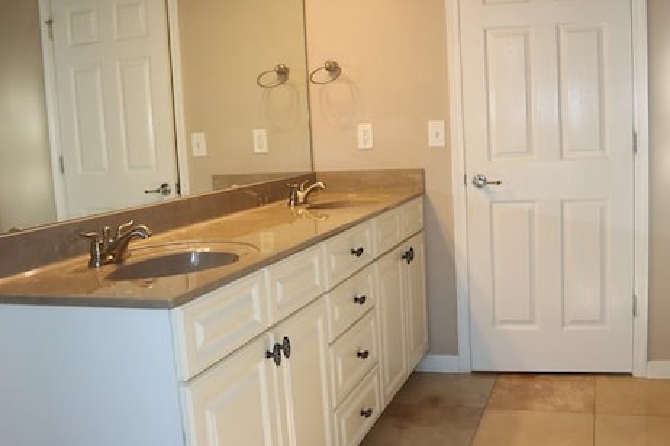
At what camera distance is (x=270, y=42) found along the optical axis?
10.7ft

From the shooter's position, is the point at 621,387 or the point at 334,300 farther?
the point at 621,387

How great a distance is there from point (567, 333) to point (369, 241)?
3.97ft

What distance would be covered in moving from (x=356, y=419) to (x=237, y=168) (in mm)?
1073

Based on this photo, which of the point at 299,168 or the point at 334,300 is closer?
the point at 334,300

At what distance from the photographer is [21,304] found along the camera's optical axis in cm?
165

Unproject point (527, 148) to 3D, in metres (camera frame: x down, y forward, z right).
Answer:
(-0.32, 3.30, 0.82)

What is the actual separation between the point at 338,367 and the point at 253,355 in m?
0.58

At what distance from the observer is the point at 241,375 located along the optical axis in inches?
69.9

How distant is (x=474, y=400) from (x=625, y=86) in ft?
4.72

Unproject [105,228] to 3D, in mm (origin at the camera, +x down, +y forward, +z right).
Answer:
(14, 2151, -619)

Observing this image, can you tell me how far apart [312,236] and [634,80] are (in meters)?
1.71

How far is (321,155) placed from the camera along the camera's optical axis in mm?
3602

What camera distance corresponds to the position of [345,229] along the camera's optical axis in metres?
2.46

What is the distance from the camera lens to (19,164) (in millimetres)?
1971

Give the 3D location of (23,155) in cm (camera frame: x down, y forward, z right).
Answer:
(-17, 200, -77)

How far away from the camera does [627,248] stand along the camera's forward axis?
3239 millimetres

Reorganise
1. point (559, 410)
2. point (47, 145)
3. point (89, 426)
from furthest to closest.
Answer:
point (559, 410) > point (47, 145) > point (89, 426)

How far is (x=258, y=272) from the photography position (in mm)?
1864

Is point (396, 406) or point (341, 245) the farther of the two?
point (396, 406)

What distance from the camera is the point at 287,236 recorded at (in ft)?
7.24

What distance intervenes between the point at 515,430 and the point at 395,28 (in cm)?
177

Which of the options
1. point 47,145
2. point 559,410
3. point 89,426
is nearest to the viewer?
point 89,426
